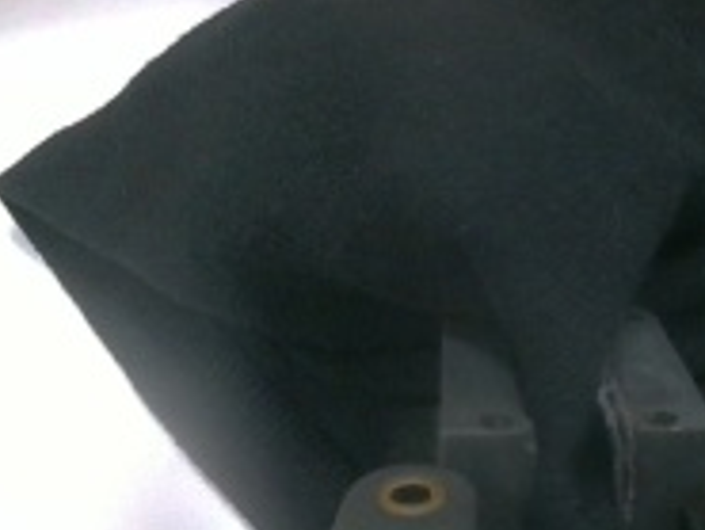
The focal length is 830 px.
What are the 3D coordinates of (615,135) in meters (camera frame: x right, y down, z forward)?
(0.043, -0.021, 0.132)

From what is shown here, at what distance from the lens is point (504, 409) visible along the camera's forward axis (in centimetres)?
8.2

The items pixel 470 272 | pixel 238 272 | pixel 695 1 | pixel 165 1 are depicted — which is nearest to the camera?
pixel 470 272

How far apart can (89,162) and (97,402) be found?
0.153 ft

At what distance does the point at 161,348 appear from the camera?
14.0cm

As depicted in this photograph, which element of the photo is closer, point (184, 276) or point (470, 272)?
point (470, 272)

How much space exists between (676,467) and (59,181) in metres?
0.132

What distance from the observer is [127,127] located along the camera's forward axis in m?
0.165

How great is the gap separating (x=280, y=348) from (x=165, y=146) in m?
0.049

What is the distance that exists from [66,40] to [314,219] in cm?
13.4

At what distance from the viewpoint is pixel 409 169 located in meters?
0.126

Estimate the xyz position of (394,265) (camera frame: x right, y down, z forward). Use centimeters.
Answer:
(0.6, 0.0, 11.9)

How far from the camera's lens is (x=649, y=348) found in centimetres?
9.1

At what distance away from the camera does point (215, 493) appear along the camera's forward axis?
12.1 centimetres

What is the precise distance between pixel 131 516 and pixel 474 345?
69mm

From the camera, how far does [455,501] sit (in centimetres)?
7.0

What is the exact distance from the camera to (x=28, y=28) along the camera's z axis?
240 mm

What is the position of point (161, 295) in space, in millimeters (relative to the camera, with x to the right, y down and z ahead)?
(-32, 6, 146)

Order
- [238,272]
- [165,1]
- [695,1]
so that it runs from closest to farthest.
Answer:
[238,272] < [695,1] < [165,1]

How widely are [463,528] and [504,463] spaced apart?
0.013 meters

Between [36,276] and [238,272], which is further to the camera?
[36,276]

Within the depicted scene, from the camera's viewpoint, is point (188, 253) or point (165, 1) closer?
point (188, 253)

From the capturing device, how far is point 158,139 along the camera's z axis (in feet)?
0.521
